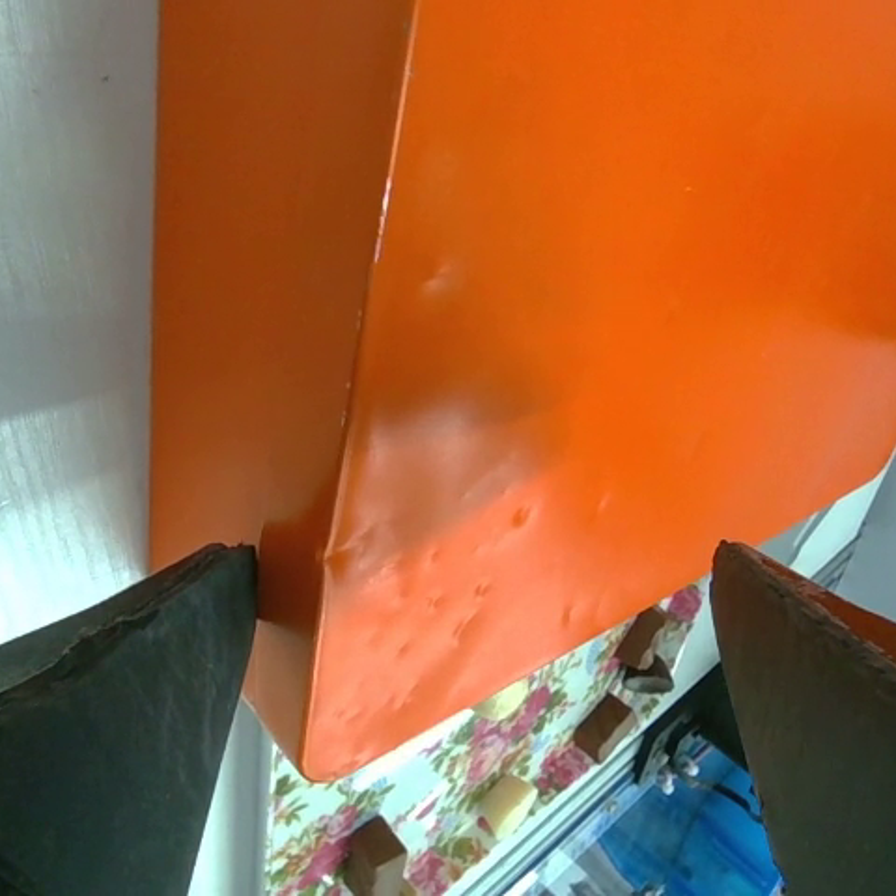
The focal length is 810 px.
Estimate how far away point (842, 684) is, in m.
0.09
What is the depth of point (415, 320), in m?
0.12
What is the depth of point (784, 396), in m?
0.25
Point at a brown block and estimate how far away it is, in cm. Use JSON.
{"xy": [607, 727], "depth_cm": 46.7}
